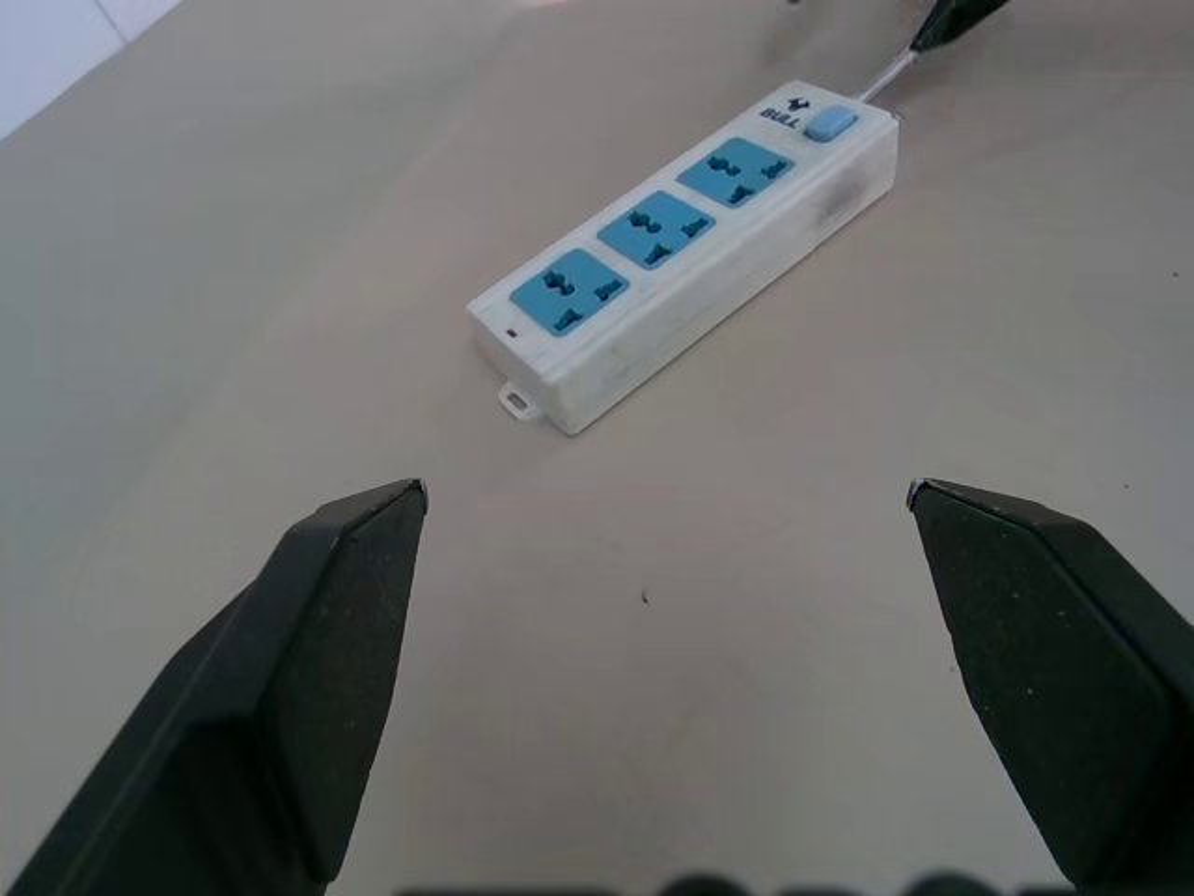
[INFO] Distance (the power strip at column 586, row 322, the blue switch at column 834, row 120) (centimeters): 12.6
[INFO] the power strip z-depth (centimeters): 24.8
